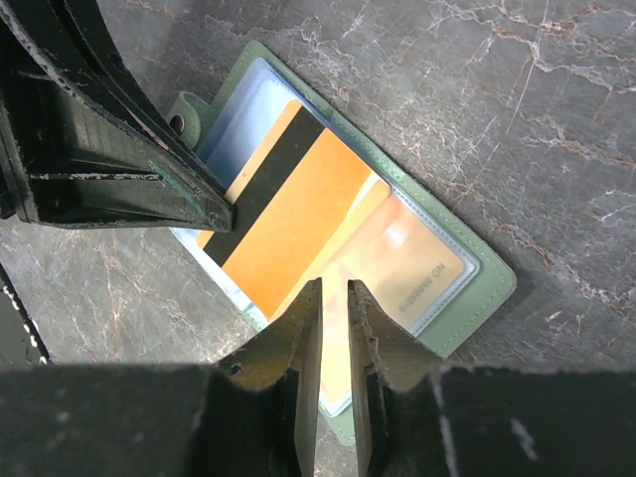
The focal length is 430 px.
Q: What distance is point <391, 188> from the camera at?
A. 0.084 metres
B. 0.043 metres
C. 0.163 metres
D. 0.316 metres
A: C
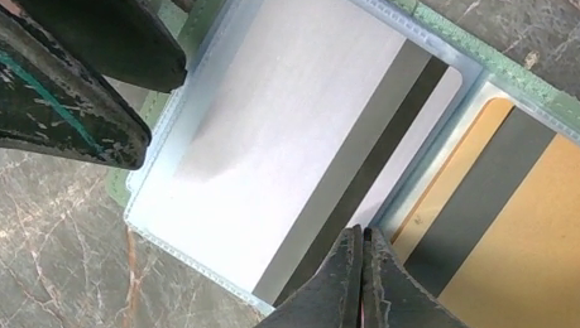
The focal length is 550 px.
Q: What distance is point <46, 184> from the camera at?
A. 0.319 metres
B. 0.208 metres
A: B
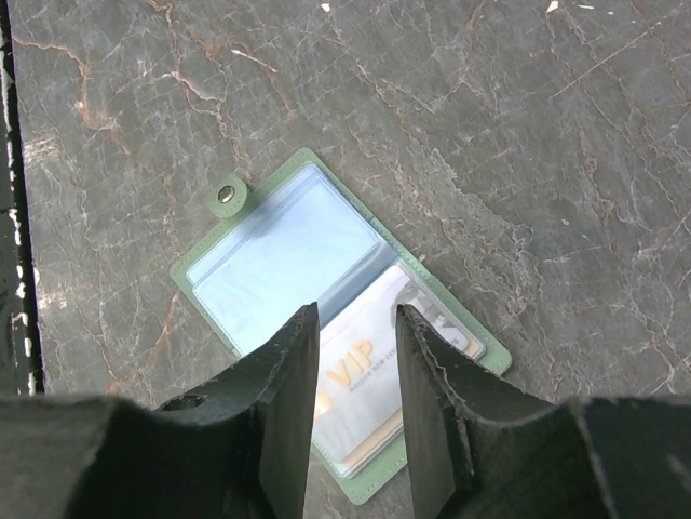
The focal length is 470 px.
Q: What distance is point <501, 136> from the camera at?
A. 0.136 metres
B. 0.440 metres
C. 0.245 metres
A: C
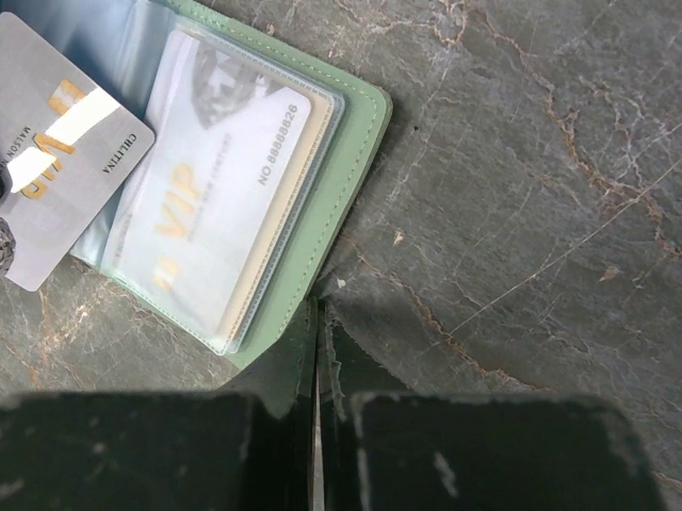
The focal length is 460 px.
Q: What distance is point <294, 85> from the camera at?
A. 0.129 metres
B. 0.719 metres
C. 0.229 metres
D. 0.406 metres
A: A
